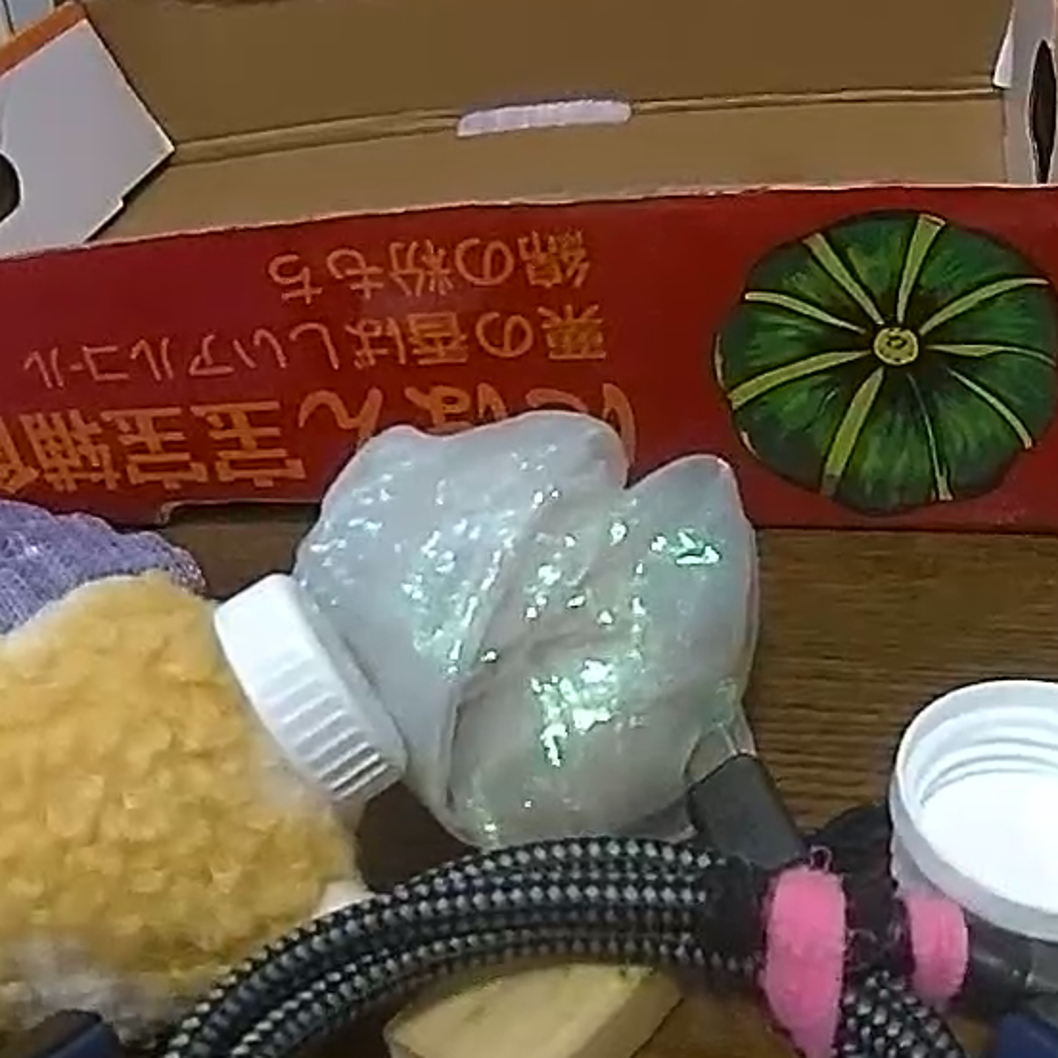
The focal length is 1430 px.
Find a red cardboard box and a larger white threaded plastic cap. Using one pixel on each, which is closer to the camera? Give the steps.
Red cardboard box: pixel (857, 115), depth ≈ 40.7 cm
Larger white threaded plastic cap: pixel (315, 704), depth ≈ 15.9 cm
Compare the depths: 15.9 < 40.7
Closer to the camera: larger white threaded plastic cap
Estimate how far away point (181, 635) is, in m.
0.166
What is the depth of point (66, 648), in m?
0.164
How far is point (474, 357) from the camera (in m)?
0.249
